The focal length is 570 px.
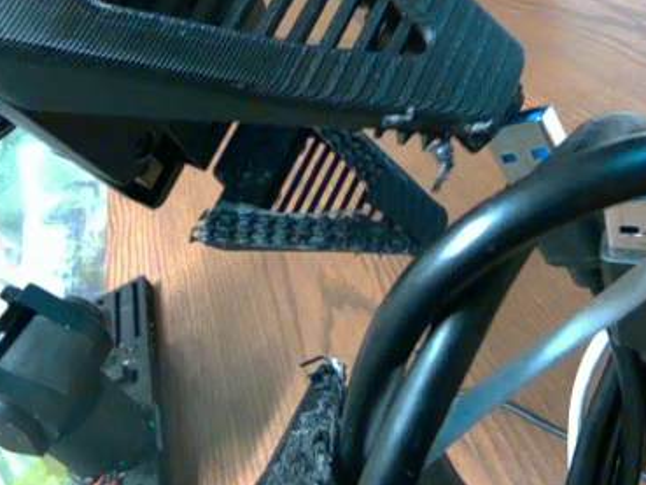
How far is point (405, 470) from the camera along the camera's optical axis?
64mm

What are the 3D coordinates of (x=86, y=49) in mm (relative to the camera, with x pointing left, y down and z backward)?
(32, -26, -76)

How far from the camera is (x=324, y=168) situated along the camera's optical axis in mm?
188

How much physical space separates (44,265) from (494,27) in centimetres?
104.1

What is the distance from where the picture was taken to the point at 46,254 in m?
0.98

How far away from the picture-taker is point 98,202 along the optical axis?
0.96 m

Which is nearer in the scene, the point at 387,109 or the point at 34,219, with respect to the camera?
the point at 387,109

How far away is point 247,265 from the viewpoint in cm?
59.1

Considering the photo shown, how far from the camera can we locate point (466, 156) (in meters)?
0.59

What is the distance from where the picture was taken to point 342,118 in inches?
3.36

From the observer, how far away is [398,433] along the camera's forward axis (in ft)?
0.21

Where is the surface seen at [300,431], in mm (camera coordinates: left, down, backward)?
(3, 25, -78)

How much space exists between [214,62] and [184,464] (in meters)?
0.42

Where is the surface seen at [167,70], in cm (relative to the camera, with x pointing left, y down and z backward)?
(2.1, -2.4, -7.8)

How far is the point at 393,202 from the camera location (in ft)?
0.59

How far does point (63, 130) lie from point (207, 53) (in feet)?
0.15

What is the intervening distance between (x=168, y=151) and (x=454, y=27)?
4.58 inches

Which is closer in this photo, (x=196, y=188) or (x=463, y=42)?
(x=463, y=42)

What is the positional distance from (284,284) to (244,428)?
146 mm

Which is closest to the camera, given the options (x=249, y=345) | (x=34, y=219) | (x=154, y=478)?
(x=154, y=478)

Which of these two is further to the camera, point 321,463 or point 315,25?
point 315,25

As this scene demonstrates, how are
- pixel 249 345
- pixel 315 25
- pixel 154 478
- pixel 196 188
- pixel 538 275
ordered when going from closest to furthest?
pixel 315 25
pixel 154 478
pixel 538 275
pixel 249 345
pixel 196 188
